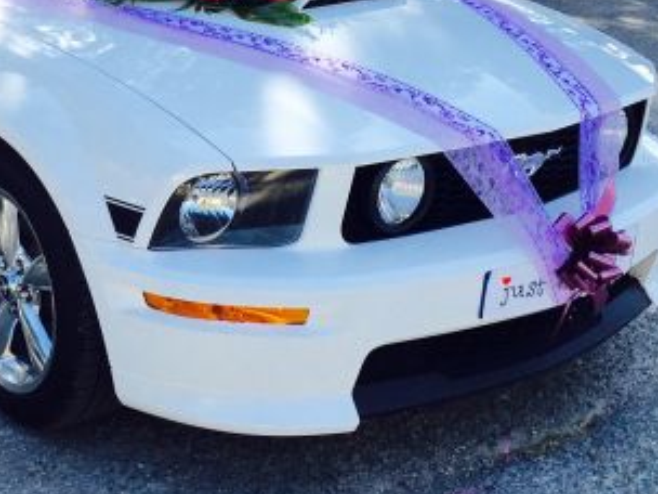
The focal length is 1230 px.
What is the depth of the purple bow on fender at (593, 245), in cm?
301.4
